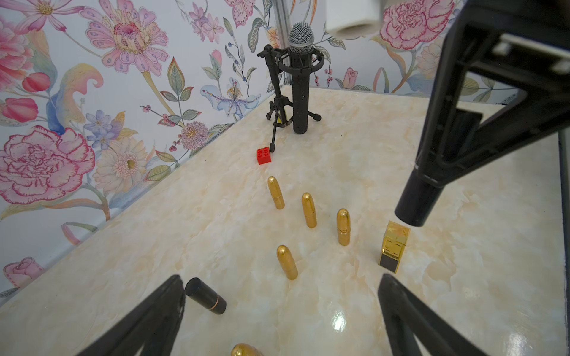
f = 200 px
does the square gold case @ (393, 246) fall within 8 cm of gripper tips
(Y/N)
N

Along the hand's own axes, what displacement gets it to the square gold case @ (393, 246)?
13.2 cm right, 9.2 cm down and 11.3 cm forward

